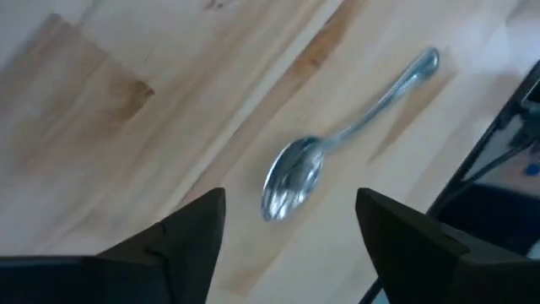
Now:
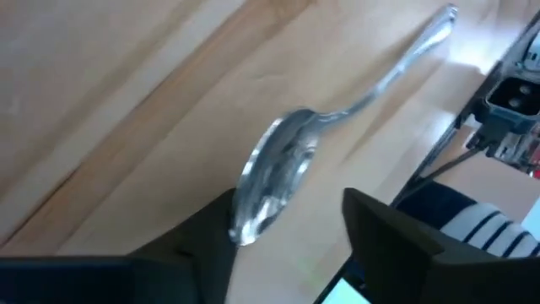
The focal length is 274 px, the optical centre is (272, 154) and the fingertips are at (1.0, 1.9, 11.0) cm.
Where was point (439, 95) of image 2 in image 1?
[454, 102]
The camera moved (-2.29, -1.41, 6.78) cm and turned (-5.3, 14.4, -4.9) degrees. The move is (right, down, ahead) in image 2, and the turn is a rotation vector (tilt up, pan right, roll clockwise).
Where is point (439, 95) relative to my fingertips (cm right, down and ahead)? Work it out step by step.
Same point in image 1: (454, 102)
Lens distortion: small
Without the rotation = (454, 102) rotated by (5.3, -14.4, 4.9) degrees = (374, 95)
Shift in x = 374 − 439 = -65 px
Pixels from centre = 374 − 272 = 102 px
Depth = (focal length × move right − pixels from centre × move ahead) / shift = (274 × (-2.29) − 102 × 6.78) / (-65) = (-627.46 − 691.56) / (-65) = -1319.02 / (-65) = 20.3 cm
Right of the camera = (x − centre x) × depth / focal length = (439 − 272) × 20.3 / 274 = 12.4 cm
Down from the camera = (y − centre y) × depth / focal length = (95 − 154) × 20.3 / 274 = -4.4 cm
From the fingertips = (right, down, depth) − fingertips = (12.4, -4.4, 20.3) − (1.0, 1.9, 11.0) = (11.4, -6.3, 9.3) cm
Would the fingertips close on that exact spot? no
